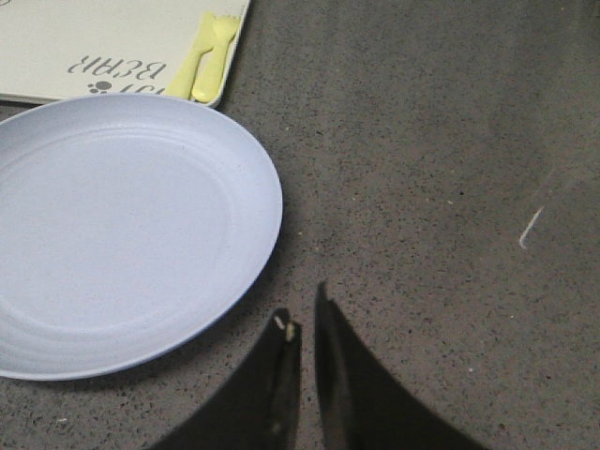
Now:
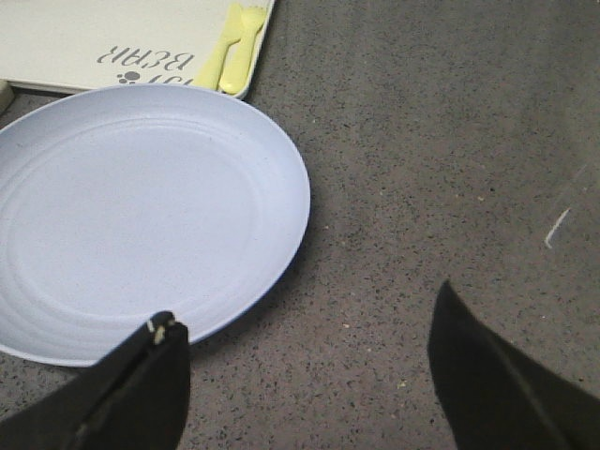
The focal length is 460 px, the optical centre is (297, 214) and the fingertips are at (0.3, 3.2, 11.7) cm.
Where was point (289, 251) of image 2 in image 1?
[261, 257]
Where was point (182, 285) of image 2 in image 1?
[154, 295]
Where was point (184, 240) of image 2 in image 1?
[156, 249]
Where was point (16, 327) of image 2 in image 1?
out of view
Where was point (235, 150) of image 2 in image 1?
[208, 158]
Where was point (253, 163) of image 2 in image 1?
[226, 171]
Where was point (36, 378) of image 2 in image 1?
[4, 393]
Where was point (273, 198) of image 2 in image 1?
[246, 205]
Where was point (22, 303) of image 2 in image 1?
out of view
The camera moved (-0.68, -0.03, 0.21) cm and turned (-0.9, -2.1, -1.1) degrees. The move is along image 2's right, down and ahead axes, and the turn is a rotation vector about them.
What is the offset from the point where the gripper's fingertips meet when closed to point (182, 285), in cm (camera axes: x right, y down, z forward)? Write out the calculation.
Match in image 1: (154, 295)
Lens distortion: small, but there's too little parallax to triangulate reliably
Depth ≈ 28.5 cm
Right of the camera = (x - centre x) · depth / focal length = (182 - 297) · 28.5 / 460 = -7.1 cm
Down from the camera = (y - centre y) · depth / focal length = (285 - 214) · 28.5 / 460 = 4.4 cm
Offset = (right, down, depth) - fingertips = (-7.1, 4.4, 28.5) - (0.3, 3.2, 11.7) = (-7.4, 1.2, 16.8) cm
Would the fingertips close on that exact spot? no
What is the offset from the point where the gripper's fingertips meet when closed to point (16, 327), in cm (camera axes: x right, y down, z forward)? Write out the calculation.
Match in image 1: out of view, so can't triangulate
Depth ≈ 25.7 cm
Right of the camera ≈ -15.5 cm
Down from the camera ≈ 6.3 cm
Offset = (right, down, depth) - fingertips = (-15.5, 6.3, 25.7) - (0.3, 3.2, 11.7) = (-15.8, 3.1, 14.0) cm
Would the fingertips close on that exact spot? no
